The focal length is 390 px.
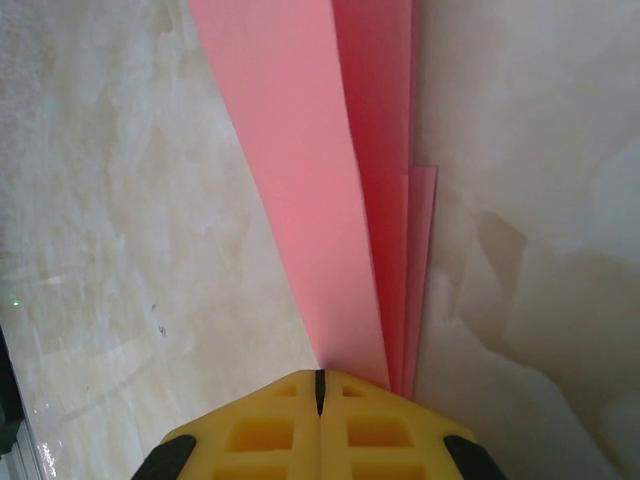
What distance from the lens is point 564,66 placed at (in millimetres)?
63

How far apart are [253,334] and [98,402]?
121mm

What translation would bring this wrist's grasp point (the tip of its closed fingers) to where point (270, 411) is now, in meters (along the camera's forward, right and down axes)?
(-0.022, -0.010, -0.005)

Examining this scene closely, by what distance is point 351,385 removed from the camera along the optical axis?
82 mm

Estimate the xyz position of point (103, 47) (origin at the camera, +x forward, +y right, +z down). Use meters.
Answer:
(0.166, -0.092, -0.084)

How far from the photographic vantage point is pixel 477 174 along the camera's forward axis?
0.239 ft

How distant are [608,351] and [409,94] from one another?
0.185 feet

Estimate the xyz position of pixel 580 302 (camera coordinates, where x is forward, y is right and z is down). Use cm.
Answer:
(6.3, 4.2, 0.9)

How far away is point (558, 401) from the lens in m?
0.066

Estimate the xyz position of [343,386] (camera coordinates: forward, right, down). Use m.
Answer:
(0.082, 0.005, 0.030)

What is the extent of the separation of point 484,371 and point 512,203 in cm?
3.1

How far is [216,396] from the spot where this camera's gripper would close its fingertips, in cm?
4.9

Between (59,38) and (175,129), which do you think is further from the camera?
(59,38)

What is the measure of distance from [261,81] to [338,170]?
0.113ft

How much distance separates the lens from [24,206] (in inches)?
9.52

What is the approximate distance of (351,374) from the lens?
0.091m

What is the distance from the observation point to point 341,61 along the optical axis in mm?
84

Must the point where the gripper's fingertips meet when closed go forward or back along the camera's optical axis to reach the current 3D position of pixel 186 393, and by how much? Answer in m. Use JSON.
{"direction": "forward", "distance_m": 0.043}

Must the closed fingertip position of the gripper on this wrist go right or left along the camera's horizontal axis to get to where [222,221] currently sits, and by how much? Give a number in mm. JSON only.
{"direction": "left", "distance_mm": 30}

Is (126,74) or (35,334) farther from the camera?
(35,334)

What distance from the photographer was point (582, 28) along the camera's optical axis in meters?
0.062

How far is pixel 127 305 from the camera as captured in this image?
0.528 feet

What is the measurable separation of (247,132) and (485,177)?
64mm

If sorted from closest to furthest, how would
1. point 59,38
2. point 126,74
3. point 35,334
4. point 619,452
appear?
point 619,452, point 126,74, point 59,38, point 35,334

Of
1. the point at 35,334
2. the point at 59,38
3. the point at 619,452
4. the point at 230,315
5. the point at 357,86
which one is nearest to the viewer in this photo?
the point at 619,452

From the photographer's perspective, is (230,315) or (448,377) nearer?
(448,377)

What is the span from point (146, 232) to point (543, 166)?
5.24 inches
